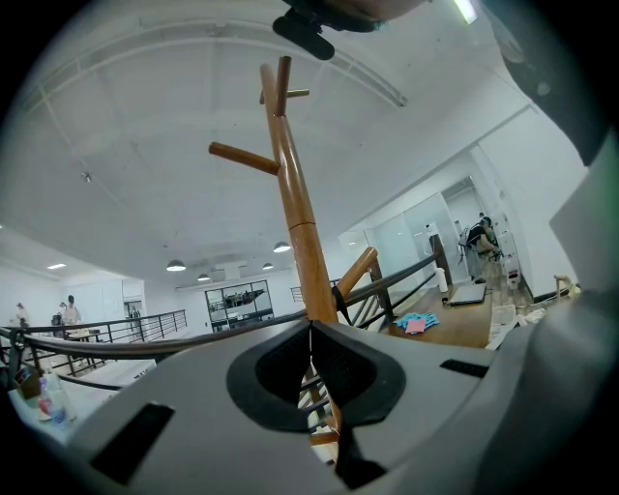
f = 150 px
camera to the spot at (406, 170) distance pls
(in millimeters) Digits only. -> 1944
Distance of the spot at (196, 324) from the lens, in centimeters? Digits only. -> 497.1
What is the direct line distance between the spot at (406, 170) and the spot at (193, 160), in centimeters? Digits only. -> 354.2
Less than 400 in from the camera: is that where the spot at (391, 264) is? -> Yes
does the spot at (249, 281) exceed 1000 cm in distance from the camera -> No
